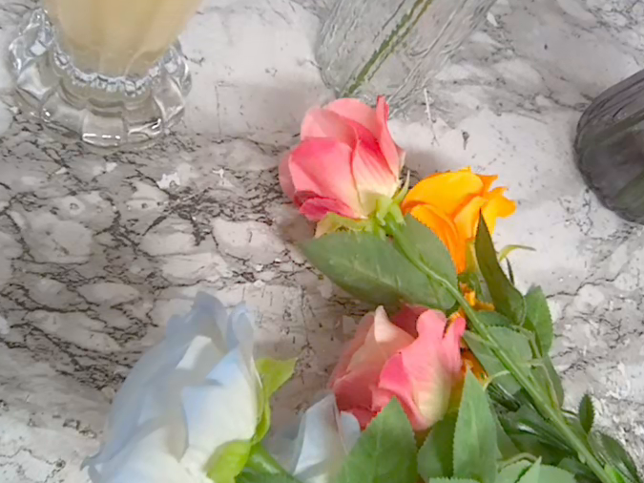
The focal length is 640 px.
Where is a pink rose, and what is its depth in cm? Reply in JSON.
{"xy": [403, 356], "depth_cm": 27.0}
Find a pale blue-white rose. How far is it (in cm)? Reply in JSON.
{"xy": [186, 404], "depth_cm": 20.5}
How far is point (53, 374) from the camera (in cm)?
28.2
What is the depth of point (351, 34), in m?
0.376
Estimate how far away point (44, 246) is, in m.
0.300
